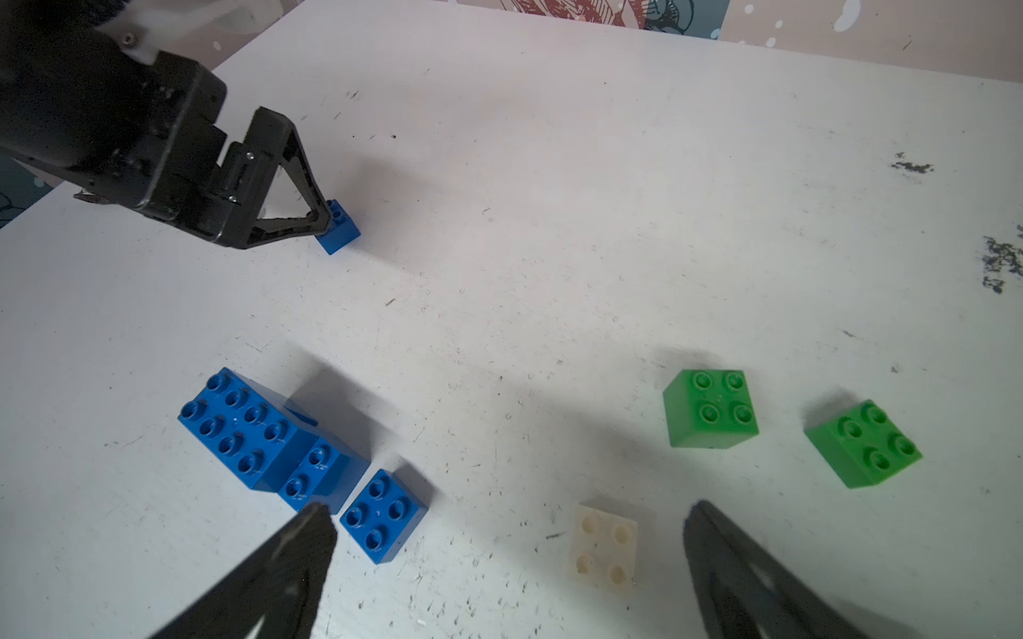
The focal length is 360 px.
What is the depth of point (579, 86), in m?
0.39
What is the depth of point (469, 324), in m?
0.27
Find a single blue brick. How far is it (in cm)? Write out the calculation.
Position in the image: (382, 514)
Edge pixels: (356, 497), (407, 538)
Span in pixels = √((407 − 356)² + (538 − 497)²) = 65 px
Physical span ≈ 3.5 cm
Depth = focal length × physical span ÷ span in pixels = 360 × 3.5 ÷ 65 = 19.4 cm
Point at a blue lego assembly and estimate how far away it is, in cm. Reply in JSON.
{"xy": [249, 425], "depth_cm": 18.4}
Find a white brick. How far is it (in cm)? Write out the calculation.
Position in the image: (603, 545)
Edge pixels: (572, 537), (636, 556)
Span in pixels = √((636 − 572)² + (556 − 537)²) = 67 px
Physical span ≈ 3.2 cm
Depth = focal length × physical span ÷ span in pixels = 360 × 3.2 ÷ 67 = 17.2 cm
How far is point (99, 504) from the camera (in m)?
0.23
